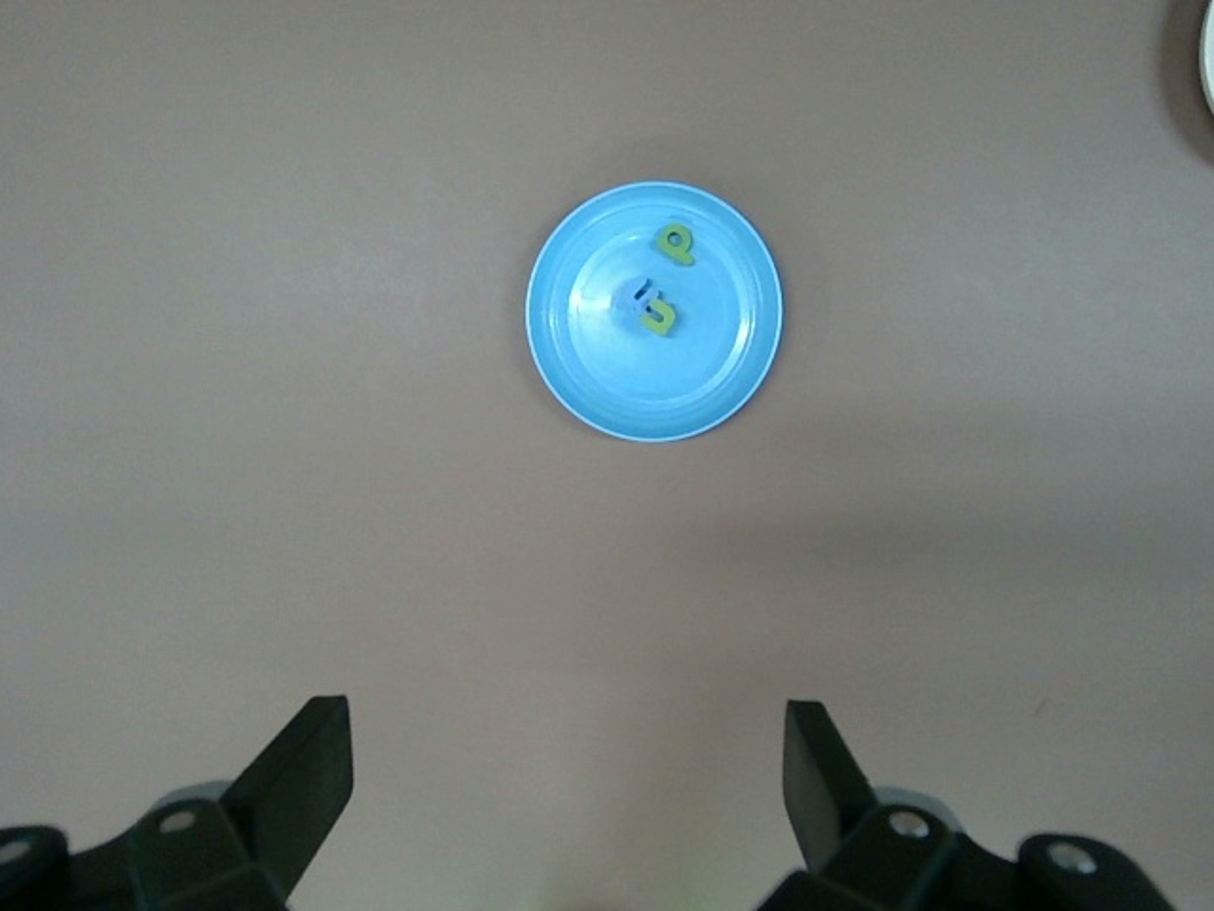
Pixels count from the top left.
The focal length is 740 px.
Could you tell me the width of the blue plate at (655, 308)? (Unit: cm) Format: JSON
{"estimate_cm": 20.0}
